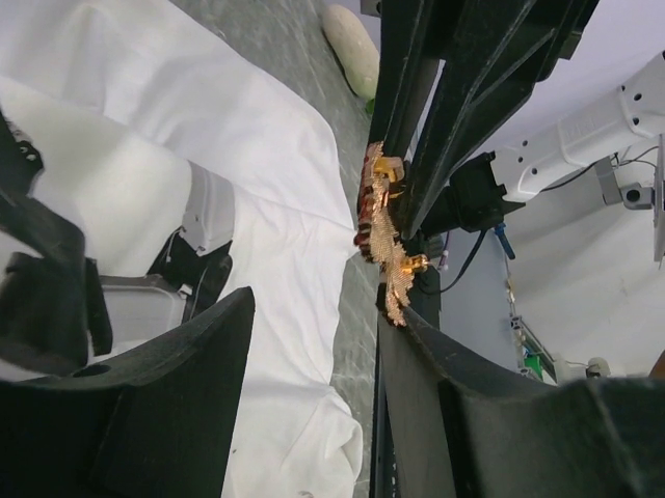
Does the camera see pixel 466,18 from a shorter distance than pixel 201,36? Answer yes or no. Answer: Yes
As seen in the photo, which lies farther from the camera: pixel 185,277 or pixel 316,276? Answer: Pixel 316,276 is further away.
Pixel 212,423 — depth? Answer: Looks like 10.3 centimetres.
